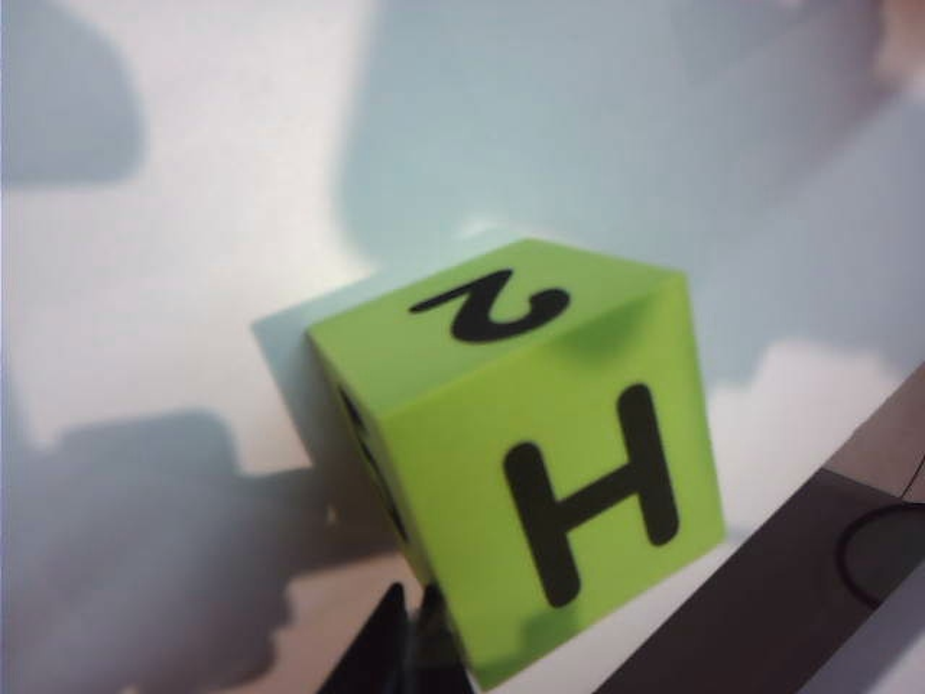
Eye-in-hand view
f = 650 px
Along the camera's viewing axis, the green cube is 4 inches out.
